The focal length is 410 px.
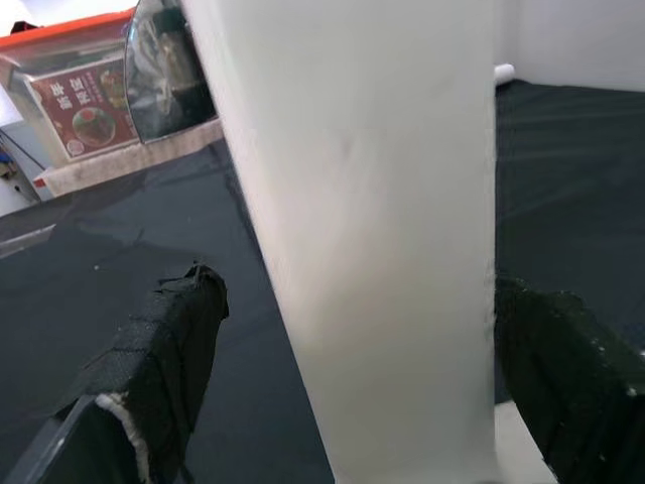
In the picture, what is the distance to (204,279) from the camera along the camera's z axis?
0.304 feet

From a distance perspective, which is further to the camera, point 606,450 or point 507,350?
point 507,350

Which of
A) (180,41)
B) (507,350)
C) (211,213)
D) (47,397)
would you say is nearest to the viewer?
(507,350)

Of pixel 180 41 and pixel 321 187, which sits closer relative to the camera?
pixel 321 187

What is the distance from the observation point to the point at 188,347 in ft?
0.255

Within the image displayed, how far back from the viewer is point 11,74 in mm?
869

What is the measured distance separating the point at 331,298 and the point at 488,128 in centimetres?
4.0

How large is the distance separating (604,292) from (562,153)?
0.677 ft

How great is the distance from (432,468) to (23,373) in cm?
29.4

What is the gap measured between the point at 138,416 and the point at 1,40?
1.101 metres

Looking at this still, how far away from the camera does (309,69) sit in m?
0.062

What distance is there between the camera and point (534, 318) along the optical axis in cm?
7.7

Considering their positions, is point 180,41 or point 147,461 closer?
point 147,461

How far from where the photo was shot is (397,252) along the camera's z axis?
69mm

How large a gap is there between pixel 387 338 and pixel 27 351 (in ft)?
1.077

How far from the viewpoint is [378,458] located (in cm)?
9.4

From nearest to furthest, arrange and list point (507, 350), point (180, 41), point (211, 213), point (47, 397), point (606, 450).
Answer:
1. point (606, 450)
2. point (507, 350)
3. point (47, 397)
4. point (211, 213)
5. point (180, 41)

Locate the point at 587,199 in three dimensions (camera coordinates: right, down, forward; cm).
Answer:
(19.1, -3.0, 29.5)

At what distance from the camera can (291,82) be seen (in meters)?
0.063

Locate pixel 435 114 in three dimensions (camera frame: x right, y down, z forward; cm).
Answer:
(1.8, -2.0, 6.6)

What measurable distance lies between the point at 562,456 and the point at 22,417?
0.931 ft

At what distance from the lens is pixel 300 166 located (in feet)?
0.224

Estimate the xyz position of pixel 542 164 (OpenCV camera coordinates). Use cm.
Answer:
(19.5, -6.7, 36.3)
